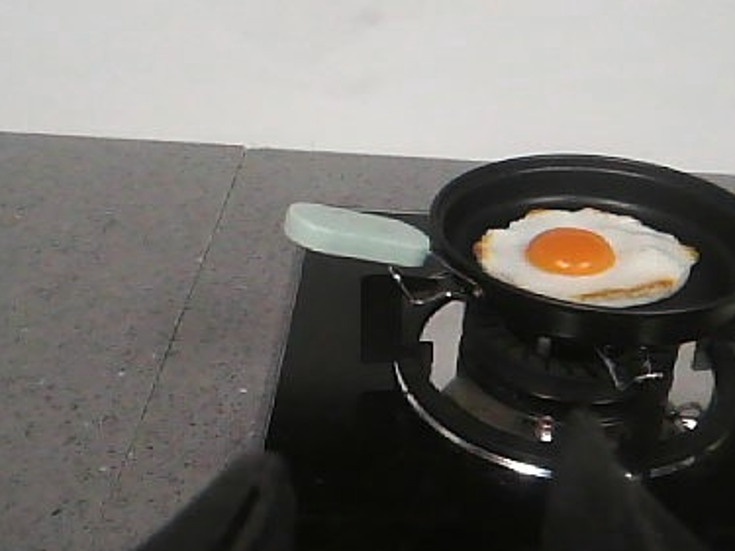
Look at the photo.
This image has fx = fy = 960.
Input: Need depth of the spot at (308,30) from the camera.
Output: Close to 68.4 centimeters.
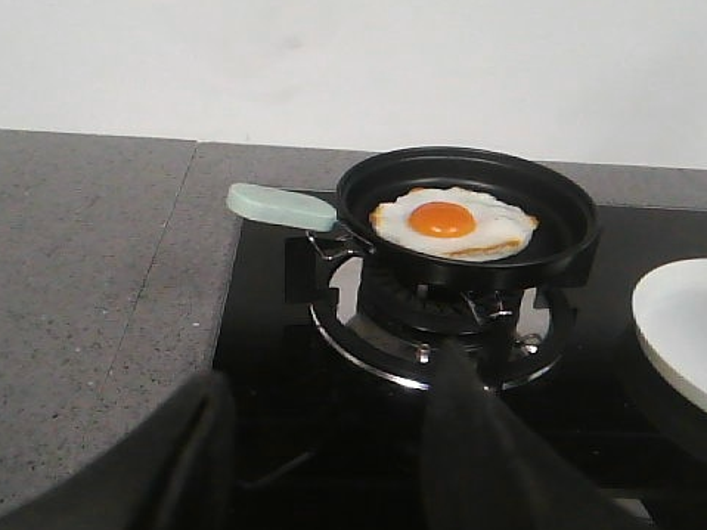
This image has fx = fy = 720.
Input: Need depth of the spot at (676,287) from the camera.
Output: Close to 52.9 centimeters.
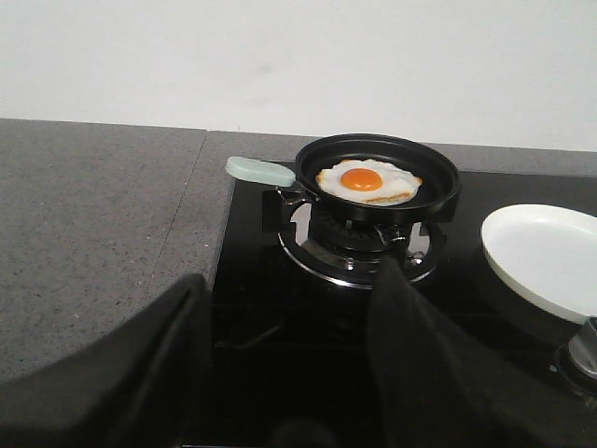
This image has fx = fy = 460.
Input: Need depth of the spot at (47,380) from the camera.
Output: Close to 6.8 centimeters.
